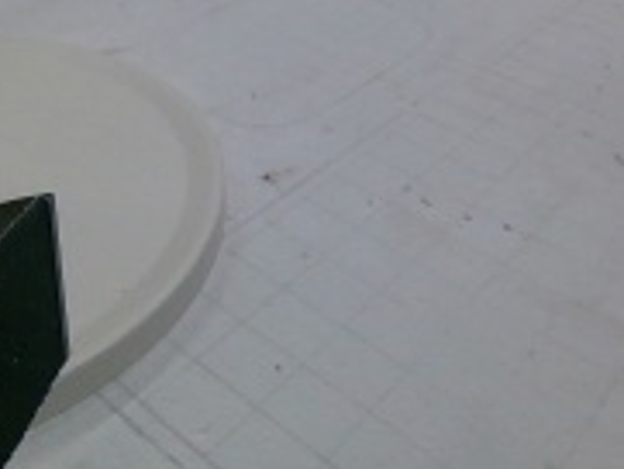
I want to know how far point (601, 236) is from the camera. 27.2 cm from the camera.
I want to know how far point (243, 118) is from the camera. 31.0 cm from the camera.
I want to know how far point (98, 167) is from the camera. 26.2 cm from the camera.
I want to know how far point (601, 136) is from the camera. 32.3 cm from the camera.
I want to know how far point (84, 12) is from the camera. 37.4 cm from the camera.
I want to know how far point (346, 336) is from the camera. 22.6 cm from the camera.
